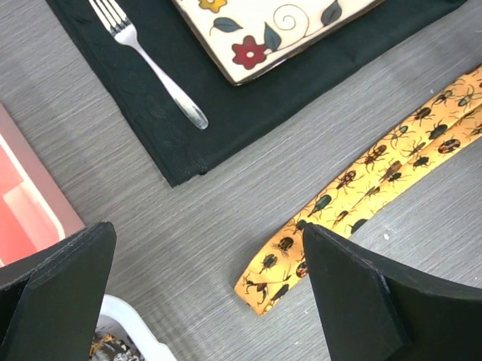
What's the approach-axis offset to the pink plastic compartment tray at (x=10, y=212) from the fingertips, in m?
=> Roughly 0.121 m.
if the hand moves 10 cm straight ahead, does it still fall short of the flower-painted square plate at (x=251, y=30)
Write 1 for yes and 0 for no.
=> 1
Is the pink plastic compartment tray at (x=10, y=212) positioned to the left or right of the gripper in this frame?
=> Left.
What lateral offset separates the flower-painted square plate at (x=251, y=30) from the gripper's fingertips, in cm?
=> 4.5 cm to the right.
